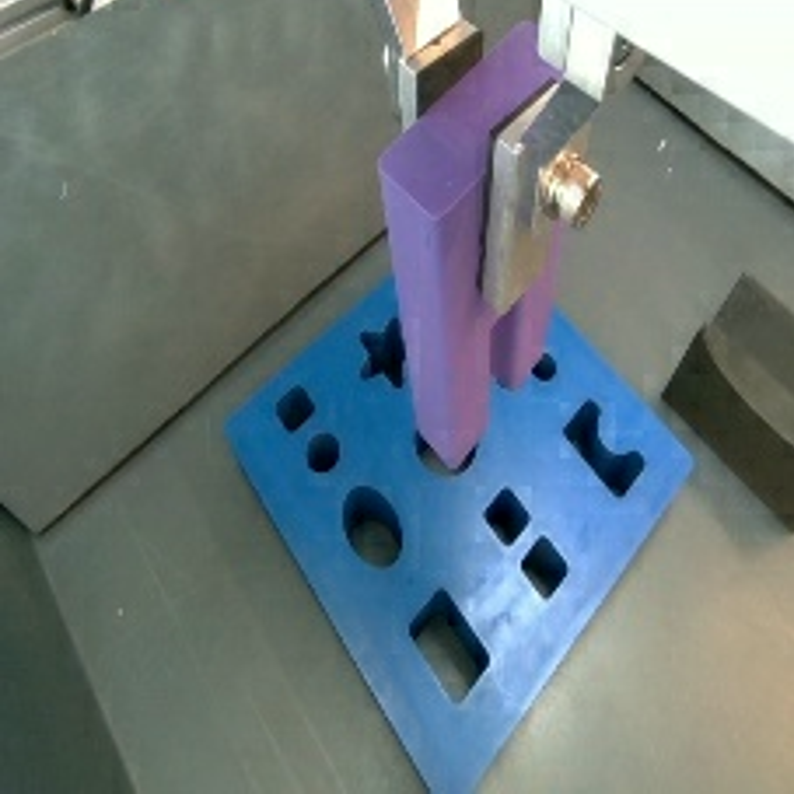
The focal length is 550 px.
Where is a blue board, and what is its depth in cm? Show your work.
Location: (456, 599)
Edge pixels: (333, 617), (614, 371)
Span in pixels = √((614 − 333)² + (617 − 371)²) = 373 px
Real span ≈ 23.1 cm
Depth = focal length × real span ÷ span in pixels = 550 × 23.1 ÷ 373 = 34.1 cm
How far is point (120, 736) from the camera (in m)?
0.339
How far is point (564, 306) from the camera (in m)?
0.482
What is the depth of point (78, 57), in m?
0.307
